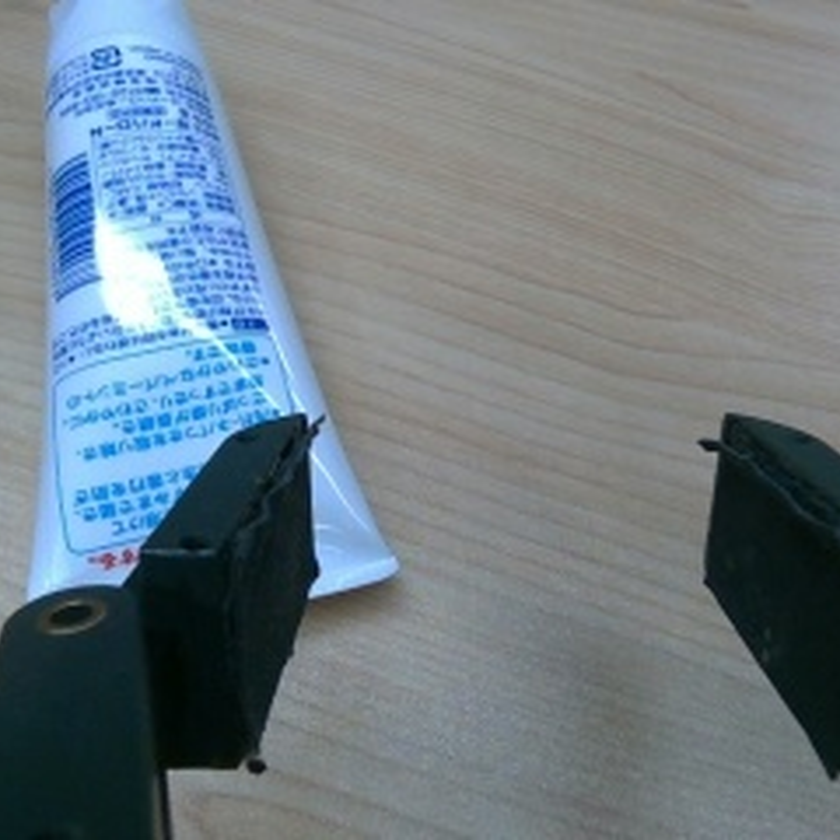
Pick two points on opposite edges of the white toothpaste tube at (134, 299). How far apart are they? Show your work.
True span ≈ 4.4 cm
Edge pixels: (50, 297), (288, 305)
Apparent span = √((288 − 50)² + (305 − 297)²) = 238 px
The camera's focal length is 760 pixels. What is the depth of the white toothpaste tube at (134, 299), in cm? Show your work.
Distance = focal length × true span ÷ apparent span = 760 × 4.4 ÷ 238 = 14.1 cm
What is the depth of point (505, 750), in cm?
12.3
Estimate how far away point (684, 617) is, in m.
0.137
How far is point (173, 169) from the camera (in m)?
0.152
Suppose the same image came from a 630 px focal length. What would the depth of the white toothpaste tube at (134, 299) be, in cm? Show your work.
Distance = focal length × true span ÷ apparent span = 630 × 4.4 ÷ 238 = 11.6 cm
